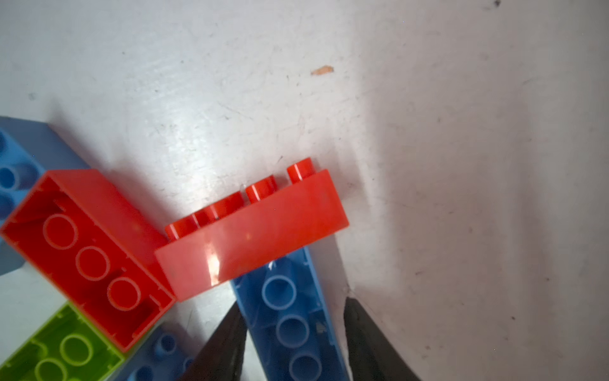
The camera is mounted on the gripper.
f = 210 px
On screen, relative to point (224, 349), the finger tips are higher.
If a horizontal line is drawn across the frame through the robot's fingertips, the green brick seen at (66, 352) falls below it.
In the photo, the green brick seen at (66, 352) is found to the left of the gripper.
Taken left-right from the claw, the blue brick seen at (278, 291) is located 5 mm left.
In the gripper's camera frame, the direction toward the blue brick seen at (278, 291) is up.
